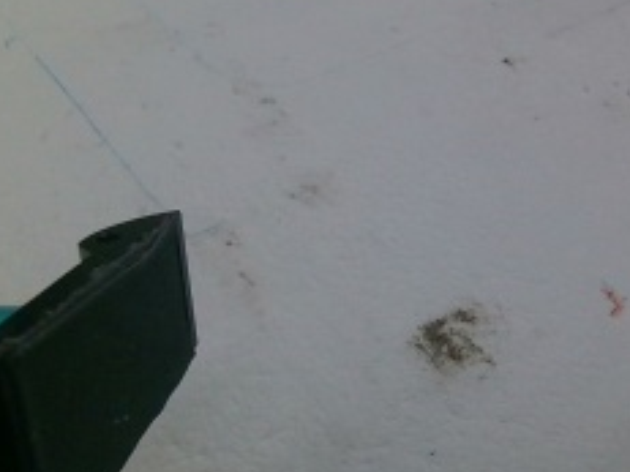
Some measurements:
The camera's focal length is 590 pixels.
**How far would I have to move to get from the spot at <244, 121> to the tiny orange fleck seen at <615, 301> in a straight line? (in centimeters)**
~15.1 centimeters

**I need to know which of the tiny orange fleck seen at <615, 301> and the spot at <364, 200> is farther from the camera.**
the spot at <364, 200>

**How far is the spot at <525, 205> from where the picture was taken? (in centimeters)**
~20.5 centimeters

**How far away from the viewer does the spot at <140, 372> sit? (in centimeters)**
~8.3 centimeters

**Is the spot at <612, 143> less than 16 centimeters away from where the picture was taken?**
no

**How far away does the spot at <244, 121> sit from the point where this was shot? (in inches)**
~9.3 inches

